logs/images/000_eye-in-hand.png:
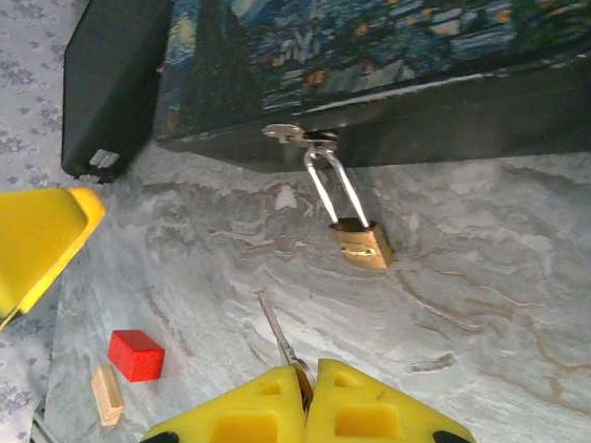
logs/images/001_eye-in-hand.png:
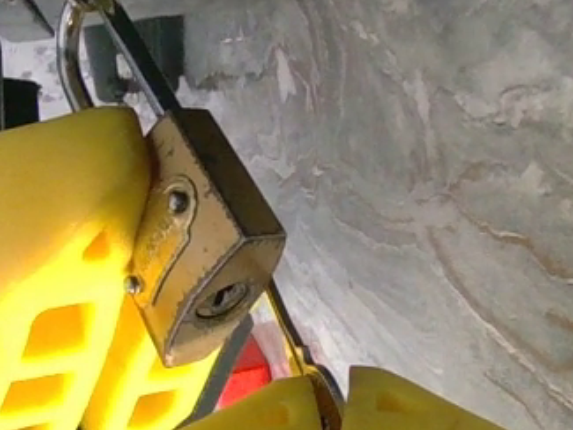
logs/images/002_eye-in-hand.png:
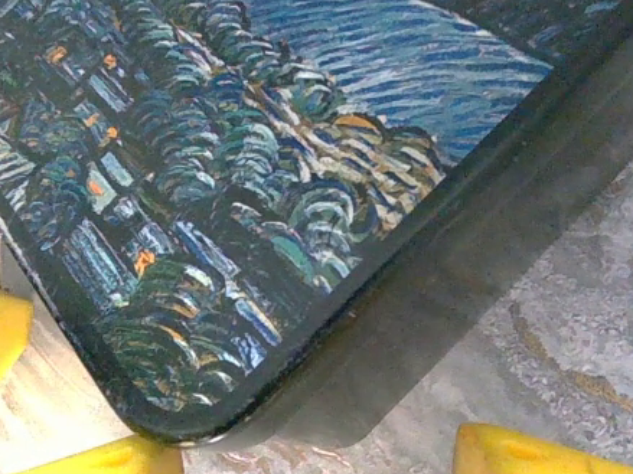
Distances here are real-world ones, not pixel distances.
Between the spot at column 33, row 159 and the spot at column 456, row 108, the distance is 0.07m.
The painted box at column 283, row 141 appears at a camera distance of 0.08m.
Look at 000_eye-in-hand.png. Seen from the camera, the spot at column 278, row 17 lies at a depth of 0.18m.
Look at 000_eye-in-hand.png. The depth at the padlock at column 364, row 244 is 0.21m.
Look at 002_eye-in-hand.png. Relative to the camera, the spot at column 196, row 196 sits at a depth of 0.08m.
